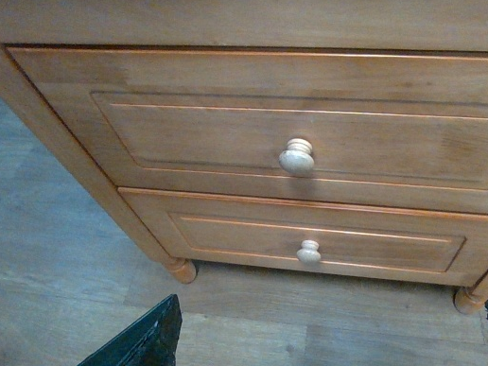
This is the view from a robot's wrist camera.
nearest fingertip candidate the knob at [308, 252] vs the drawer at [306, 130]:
The drawer.
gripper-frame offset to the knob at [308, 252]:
Right: 3 mm, down: 148 mm and forward: 235 mm.
